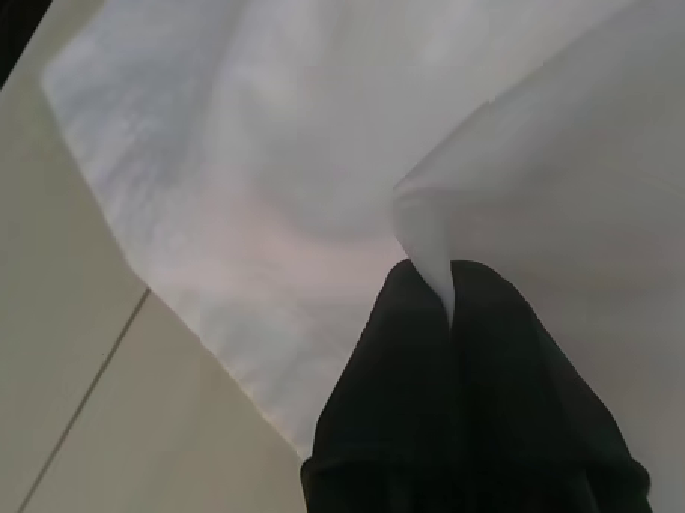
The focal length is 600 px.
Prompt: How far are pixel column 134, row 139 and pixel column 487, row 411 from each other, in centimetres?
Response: 15.3 cm

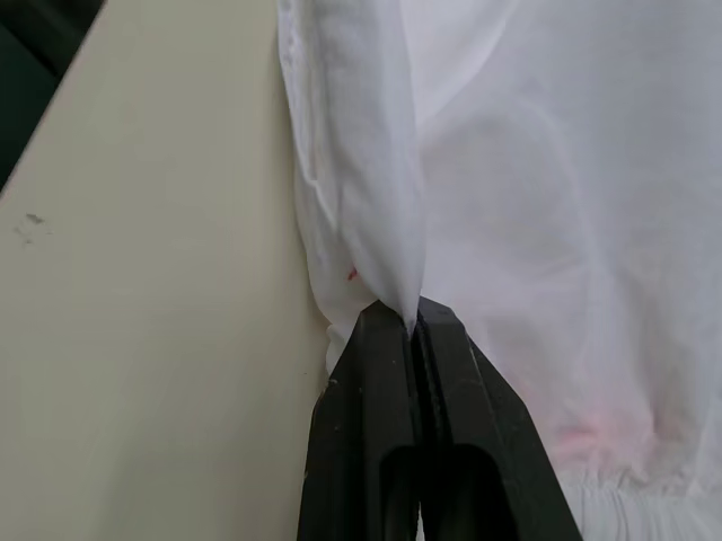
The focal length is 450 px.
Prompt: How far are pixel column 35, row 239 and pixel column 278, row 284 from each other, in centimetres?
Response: 6.8 cm

